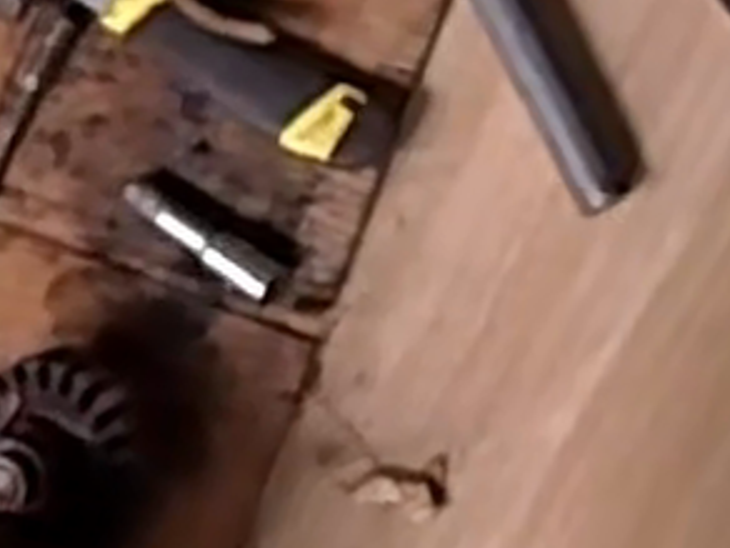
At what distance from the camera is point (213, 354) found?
858mm

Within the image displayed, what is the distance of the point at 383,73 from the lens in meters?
0.876

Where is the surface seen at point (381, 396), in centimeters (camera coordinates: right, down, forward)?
(0.7, 5.3, 85.0)

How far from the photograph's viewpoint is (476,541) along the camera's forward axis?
0.832m

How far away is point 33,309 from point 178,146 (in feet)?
0.314

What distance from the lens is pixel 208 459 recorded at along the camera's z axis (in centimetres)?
83.4

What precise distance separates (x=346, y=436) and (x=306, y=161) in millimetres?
121

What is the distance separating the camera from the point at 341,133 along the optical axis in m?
0.848

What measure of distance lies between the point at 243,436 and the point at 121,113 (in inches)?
6.20

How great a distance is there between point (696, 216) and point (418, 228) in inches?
4.85

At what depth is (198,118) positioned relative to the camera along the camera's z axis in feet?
2.884

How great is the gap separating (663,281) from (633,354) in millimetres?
35

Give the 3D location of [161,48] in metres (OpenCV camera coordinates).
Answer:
(-0.091, -0.101, 0.878)

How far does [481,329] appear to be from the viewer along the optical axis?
85.5 cm

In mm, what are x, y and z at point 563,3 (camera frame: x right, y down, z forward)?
(90, -122, 876)

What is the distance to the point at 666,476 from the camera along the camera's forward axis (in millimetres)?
836

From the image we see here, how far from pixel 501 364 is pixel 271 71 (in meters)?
0.163

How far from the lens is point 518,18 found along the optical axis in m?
0.860
